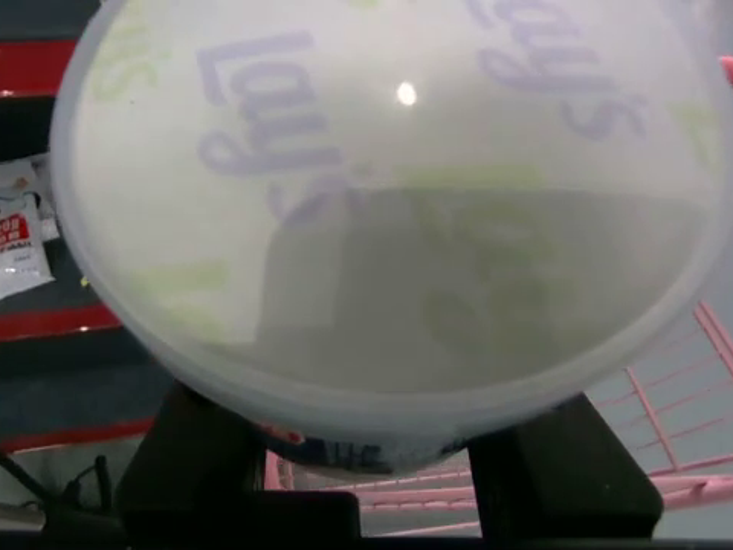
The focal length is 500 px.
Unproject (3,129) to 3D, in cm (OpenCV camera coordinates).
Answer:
(-58.3, -23.5, 74.5)

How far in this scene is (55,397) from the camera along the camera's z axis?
98.6cm

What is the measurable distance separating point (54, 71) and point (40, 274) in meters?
0.427

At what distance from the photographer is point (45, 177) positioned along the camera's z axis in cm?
74.2

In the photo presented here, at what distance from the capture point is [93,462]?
1.037m

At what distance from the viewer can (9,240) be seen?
68.6 centimetres

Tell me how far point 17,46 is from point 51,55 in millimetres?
25

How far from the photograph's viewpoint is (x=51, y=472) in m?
1.011

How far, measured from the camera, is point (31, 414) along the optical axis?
38.09 inches

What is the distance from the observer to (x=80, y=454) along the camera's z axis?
1036 millimetres

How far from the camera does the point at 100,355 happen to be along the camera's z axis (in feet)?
3.391

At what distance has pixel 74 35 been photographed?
14.54 inches

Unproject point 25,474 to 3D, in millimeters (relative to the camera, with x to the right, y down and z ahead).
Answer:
(-706, 413, 963)

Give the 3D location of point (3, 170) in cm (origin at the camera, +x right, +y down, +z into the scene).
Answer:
(-56.6, -16.3, 72.4)
